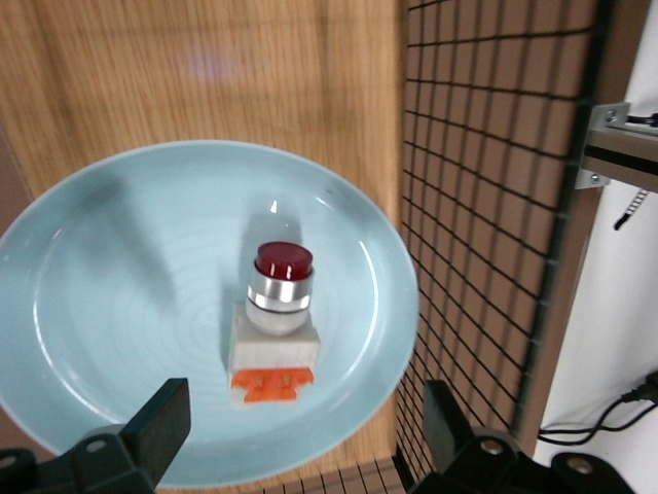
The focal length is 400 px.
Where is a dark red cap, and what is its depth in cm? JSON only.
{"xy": [286, 261], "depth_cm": 16.4}
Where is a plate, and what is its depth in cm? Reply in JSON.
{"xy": [126, 262], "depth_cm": 16.9}
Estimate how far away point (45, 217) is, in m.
0.139
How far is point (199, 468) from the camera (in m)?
0.214
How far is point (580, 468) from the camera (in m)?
0.093
